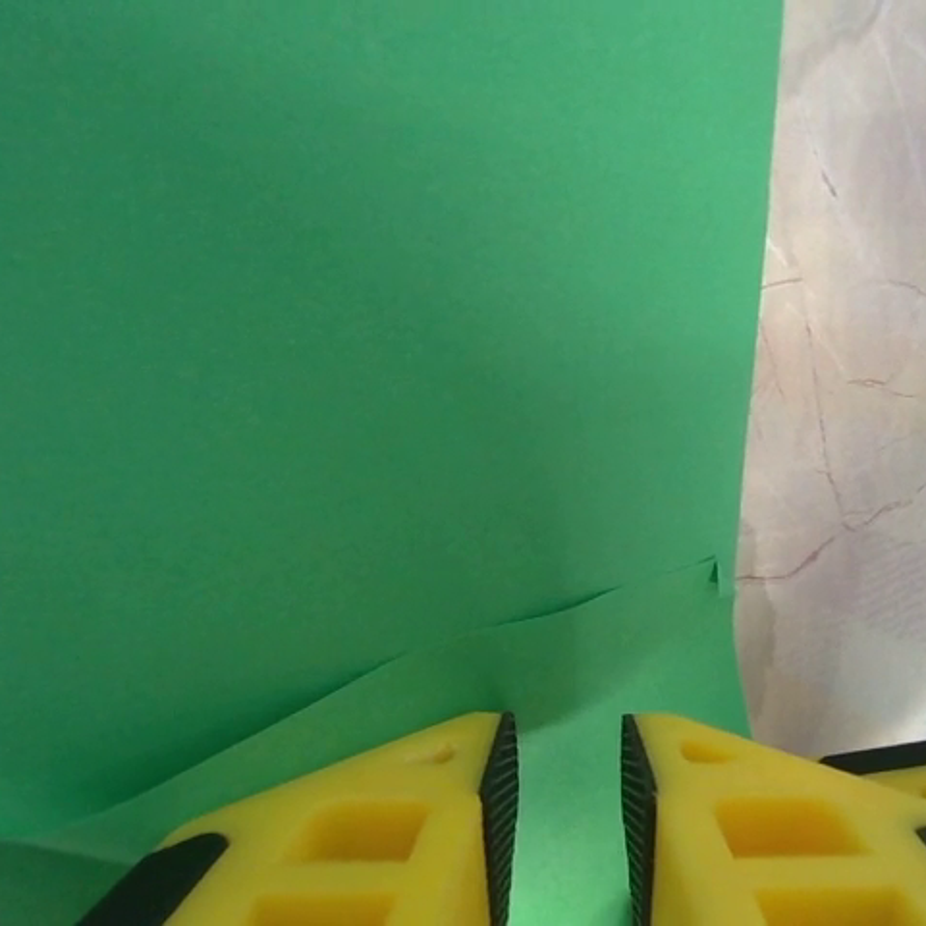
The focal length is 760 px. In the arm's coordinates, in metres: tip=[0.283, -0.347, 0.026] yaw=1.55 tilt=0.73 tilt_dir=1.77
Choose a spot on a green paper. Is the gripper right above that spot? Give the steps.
Green paper: pixel (643, 647)
Spot straight below the gripper: (535, 727)
Gap right in the image ≈ 0.020 m
Gap up in the image ≈ 0.004 m
Image right, in the arm's axes = (cos(yaw), sin(yaw)) = (cos(1.55), sin(1.55)) = (0.021, 1.000)
Image up, in the arm's axes = (-sin(yaw), cos(yaw)) = (-1.000, 0.021)
Move = gap right × image right + gap up × image up = 0.020 × (0.021, 1.000) + 0.004 × (-1.000, 0.021) = (-0.004, 0.020) m
New position = tip + move = (0.283, -0.347) + (-0.004, 0.020) = (0.279, -0.327) m
Length of the move = √((-0.004)² + 0.020²) = 0.02040 m
Lined up (within 0.02 m)? 0.02040 ≥ 0.02, so no
